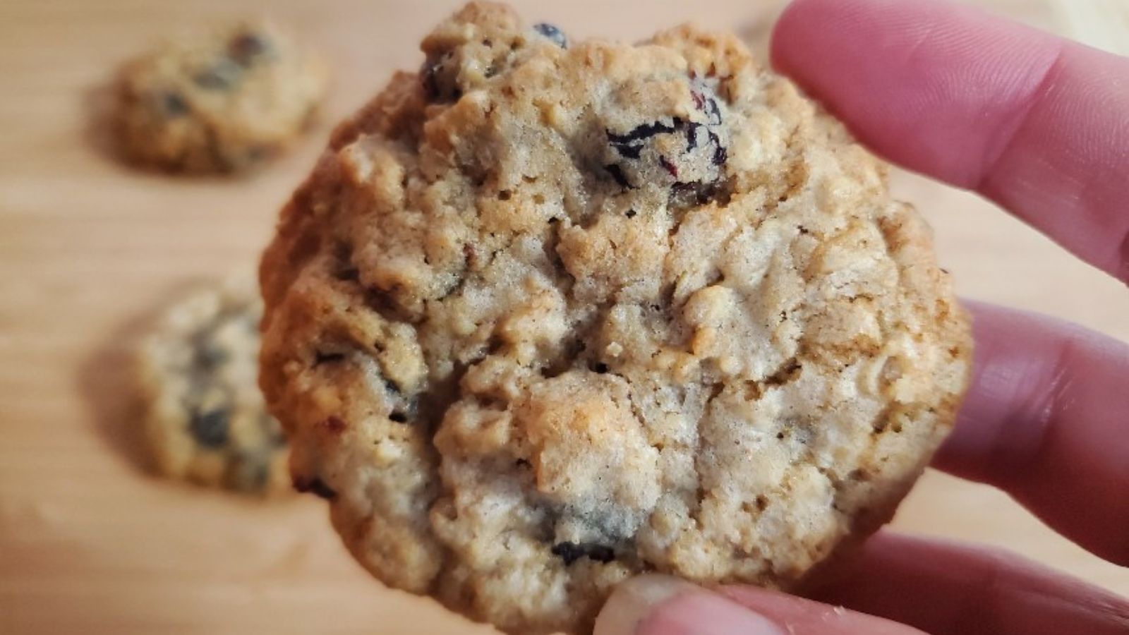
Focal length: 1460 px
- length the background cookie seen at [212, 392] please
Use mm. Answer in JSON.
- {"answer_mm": 60}
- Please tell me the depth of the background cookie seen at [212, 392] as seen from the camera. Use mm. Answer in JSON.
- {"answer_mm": 443}
